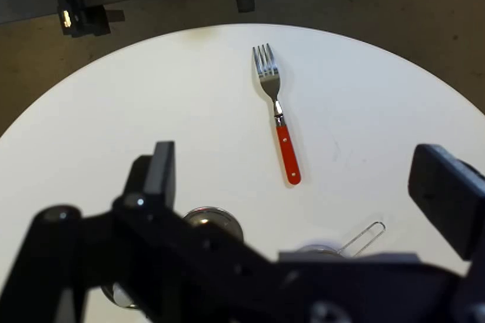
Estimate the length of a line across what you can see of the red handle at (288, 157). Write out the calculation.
Real span ≈ 8.4 cm
Edges: (280, 126), (296, 184)
Apparent span = √((296 − 280)² + (184 − 126)²) = 60 px
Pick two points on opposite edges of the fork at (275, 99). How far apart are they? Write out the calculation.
Real span ≈ 19.0 cm
Edges: (260, 45), (299, 181)
Apparent span = √((299 − 260)² + (181 − 45)²) = 141 px
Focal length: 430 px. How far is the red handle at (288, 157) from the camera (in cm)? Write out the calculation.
Distance = focal length × real span ÷ apparent span = 430 × 8.4 ÷ 60 = 60.2 cm
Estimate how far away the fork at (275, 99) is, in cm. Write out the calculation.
Distance = focal length × real span ÷ apparent span = 430 × 19.0 ÷ 141 = 57.9 cm
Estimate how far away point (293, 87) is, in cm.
57.0
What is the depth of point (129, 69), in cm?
58.1
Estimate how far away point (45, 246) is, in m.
0.097
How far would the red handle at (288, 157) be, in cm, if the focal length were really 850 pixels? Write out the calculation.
Distance = focal length × real span ÷ apparent span = 850 × 8.4 ÷ 60 = 119.0 cm
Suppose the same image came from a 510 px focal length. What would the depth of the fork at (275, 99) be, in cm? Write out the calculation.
Distance = focal length × real span ÷ apparent span = 510 × 19.0 ÷ 141 = 68.7 cm
